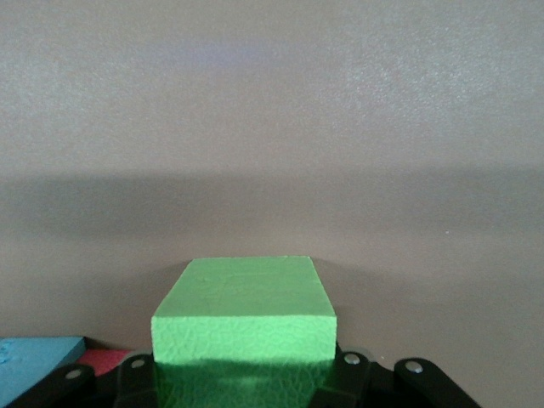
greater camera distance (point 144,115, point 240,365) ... Point 144,115
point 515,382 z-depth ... 179mm
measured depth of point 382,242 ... 164mm
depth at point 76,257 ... 167mm
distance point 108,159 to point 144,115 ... 28mm
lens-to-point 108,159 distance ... 157mm
